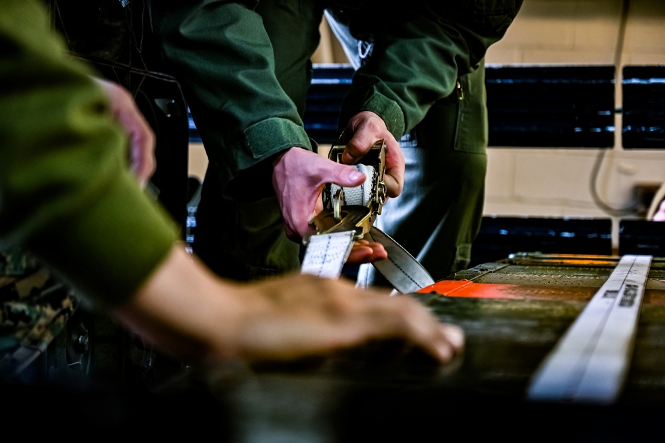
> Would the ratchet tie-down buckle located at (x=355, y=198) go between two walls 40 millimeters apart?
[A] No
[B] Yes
A
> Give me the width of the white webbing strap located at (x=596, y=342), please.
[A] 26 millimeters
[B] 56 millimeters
B
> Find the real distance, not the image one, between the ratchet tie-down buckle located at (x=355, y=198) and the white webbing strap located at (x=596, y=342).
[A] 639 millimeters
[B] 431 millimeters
B
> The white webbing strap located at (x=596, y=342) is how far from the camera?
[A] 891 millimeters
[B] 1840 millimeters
A
